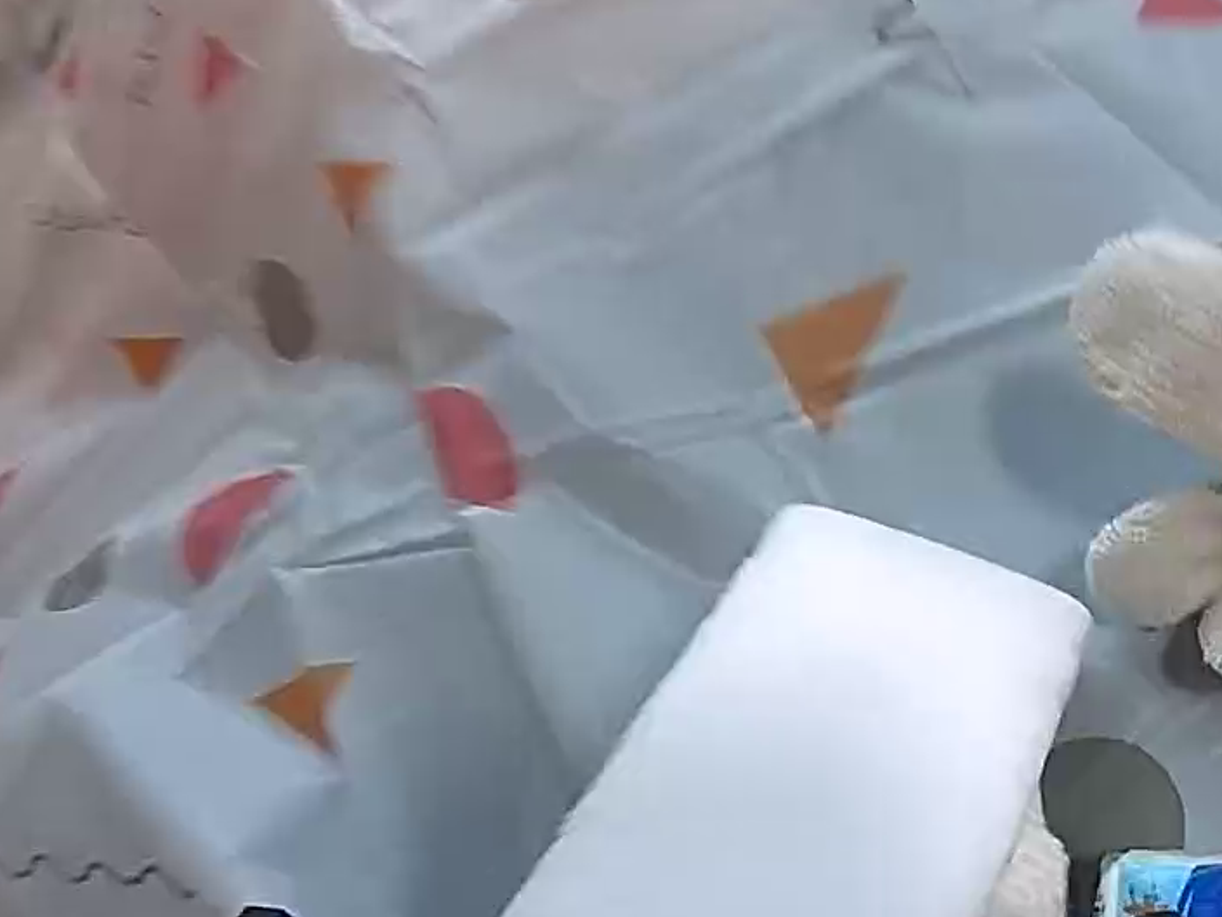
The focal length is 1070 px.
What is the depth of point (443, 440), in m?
0.20
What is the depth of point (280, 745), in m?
0.22
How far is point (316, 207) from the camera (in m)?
0.24
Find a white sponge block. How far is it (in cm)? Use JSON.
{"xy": [759, 905], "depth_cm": 13.6}
